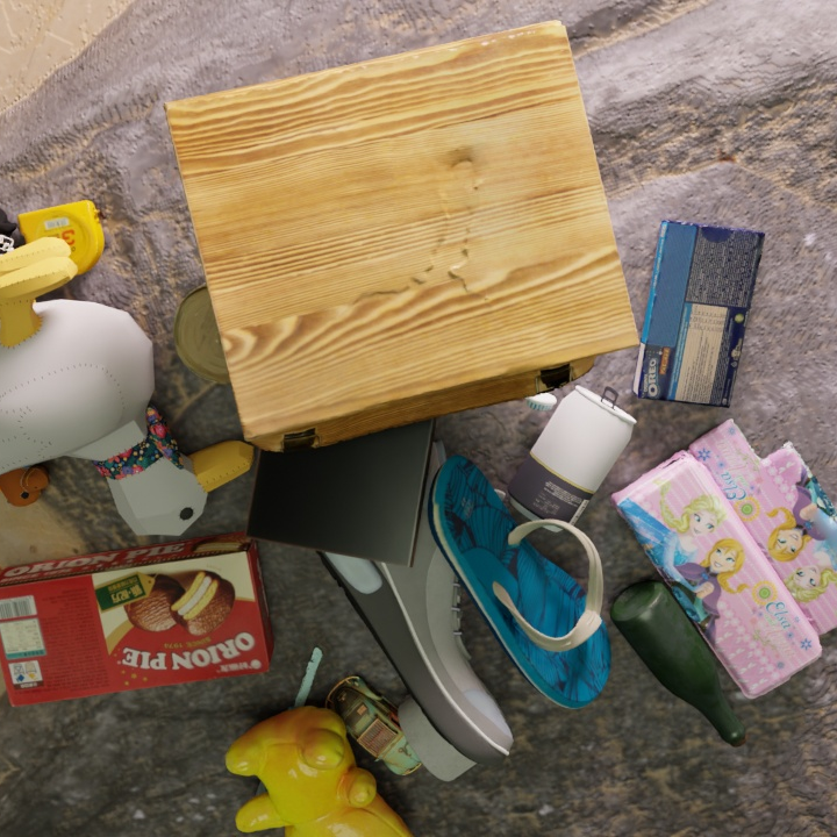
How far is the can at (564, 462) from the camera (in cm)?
90.3
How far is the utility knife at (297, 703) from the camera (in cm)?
99.4
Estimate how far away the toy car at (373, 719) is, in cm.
97.4
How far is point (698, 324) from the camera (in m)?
0.88
